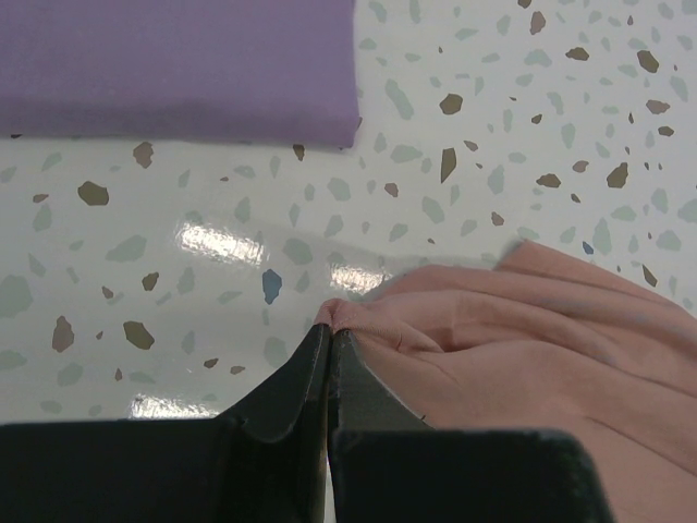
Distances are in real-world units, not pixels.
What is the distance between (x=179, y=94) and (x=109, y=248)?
103mm

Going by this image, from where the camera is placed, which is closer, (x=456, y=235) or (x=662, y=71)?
(x=456, y=235)

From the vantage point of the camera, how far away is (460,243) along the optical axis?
29.4cm

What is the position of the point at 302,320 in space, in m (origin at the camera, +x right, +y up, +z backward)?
(-0.034, -0.036, -0.272)

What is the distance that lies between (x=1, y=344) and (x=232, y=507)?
0.932 feet

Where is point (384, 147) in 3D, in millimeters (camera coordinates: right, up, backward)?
(20, 81, -293)

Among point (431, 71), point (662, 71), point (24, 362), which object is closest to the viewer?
point (24, 362)

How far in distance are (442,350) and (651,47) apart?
303 millimetres

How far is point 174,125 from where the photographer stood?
259 mm

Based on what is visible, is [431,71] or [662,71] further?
[662,71]

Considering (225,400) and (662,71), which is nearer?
(225,400)

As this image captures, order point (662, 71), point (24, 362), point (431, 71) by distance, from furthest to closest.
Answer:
point (662, 71), point (431, 71), point (24, 362)

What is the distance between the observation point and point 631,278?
12.27 inches

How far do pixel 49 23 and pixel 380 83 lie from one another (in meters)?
0.201

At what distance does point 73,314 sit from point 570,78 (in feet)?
1.252

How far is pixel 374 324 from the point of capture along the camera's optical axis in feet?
0.792

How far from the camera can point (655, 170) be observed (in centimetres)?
32.5

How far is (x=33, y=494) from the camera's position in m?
0.030

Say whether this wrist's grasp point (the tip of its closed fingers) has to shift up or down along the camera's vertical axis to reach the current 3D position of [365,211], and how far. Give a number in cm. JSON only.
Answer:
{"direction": "up", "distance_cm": 6.0}

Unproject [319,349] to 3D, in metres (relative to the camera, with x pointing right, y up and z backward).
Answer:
(-0.010, -0.023, -0.116)

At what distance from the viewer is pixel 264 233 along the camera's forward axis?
0.899 feet

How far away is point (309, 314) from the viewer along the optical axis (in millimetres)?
273

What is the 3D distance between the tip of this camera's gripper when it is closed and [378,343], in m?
0.099

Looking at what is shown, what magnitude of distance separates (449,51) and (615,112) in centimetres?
13.9

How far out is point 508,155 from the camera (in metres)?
0.307

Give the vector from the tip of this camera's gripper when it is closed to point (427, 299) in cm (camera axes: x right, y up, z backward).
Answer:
(5.1, 0.4, -10.8)

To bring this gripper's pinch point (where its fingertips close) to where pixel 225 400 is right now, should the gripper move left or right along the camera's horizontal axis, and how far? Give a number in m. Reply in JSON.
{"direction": "left", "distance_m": 0.071}
